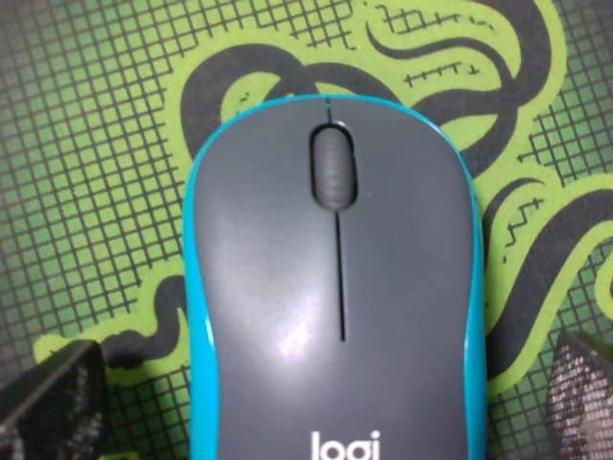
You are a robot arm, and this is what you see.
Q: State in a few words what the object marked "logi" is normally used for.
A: Controlling a computer's pointer
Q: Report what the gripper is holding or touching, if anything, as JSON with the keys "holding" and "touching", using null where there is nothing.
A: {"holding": null, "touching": null}
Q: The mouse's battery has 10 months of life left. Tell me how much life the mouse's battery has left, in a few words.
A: 10 months
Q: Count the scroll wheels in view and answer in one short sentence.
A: There is one scroll wheel in view.
Q: How much depth separates the point at x=13, y=445 from the point at x=93, y=113?
A: Approx. 3.9 cm.
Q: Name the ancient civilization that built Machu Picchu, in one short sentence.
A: The Inca civilization built Machu Picchu.
Q: If I'm looking through this camera, how far away is the mouse at x=335, y=288?
A: Approx. 9.8 cm.
